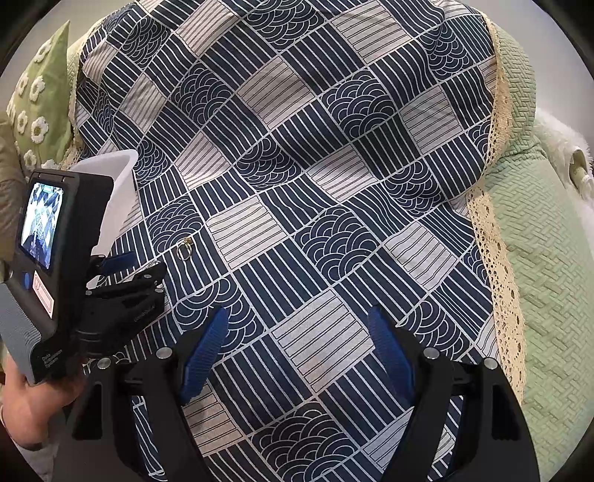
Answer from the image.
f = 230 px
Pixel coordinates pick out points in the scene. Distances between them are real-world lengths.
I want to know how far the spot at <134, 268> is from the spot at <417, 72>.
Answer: 0.416m.
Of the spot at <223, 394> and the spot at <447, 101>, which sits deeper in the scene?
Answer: The spot at <447, 101>.
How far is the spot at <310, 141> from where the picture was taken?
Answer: 0.266m.
